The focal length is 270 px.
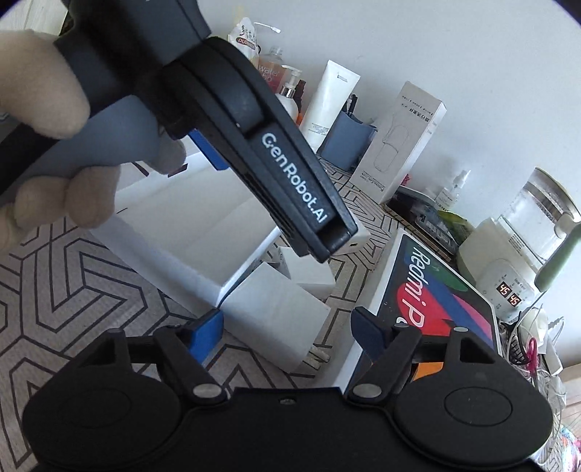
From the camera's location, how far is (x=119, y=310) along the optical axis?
144 mm

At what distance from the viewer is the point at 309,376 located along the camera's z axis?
167 mm

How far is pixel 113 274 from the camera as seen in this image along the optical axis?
159mm

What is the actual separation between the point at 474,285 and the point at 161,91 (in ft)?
1.422

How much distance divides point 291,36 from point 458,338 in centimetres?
63.3

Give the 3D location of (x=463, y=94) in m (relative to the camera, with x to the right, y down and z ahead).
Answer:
(0.344, -0.307, 0.376)

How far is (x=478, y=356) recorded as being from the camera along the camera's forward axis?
0.067 m

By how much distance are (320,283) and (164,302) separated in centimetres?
11.5

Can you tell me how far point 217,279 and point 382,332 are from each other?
95 mm

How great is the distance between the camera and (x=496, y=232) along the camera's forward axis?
32.3cm

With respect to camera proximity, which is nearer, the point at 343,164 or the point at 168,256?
the point at 168,256

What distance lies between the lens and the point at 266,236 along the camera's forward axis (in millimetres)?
203

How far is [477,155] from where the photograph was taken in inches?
16.34

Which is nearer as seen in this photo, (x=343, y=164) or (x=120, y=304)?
(x=120, y=304)

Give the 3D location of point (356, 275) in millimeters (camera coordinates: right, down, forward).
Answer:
(72, 24, 270)

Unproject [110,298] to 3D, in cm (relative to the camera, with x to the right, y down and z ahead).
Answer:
(-11.4, 3.0, 14.6)

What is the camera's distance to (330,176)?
1.479 ft

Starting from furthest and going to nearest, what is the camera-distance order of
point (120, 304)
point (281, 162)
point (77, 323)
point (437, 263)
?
point (437, 263)
point (120, 304)
point (77, 323)
point (281, 162)

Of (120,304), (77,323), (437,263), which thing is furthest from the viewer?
(437,263)

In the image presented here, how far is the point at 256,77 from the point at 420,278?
0.768ft

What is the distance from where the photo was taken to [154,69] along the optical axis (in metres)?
0.054

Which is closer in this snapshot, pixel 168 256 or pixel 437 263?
pixel 168 256

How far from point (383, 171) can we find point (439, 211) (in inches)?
6.07
